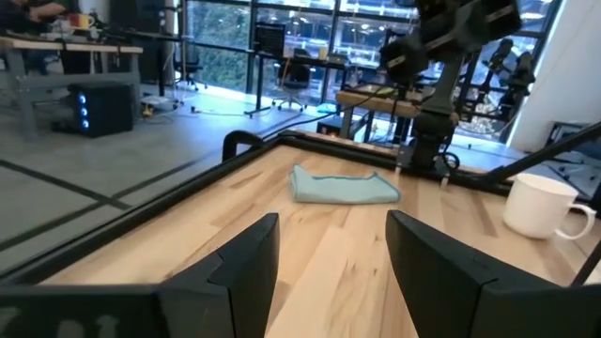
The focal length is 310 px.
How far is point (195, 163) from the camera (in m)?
2.588
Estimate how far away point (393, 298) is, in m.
0.345
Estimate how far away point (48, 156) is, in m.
2.343
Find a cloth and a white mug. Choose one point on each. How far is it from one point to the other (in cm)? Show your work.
Cloth: pixel (315, 189), depth: about 54.7 cm
White mug: pixel (539, 205), depth: about 49.4 cm
Difference across the image: about 36.5 cm
Depth difference = 54.7 - 49.4 = 5.3 cm
Distance = sqrt(difference across the image^2 + depth difference^2) = sqrt(36.5^2 + 5.3^2) = 36.9 cm
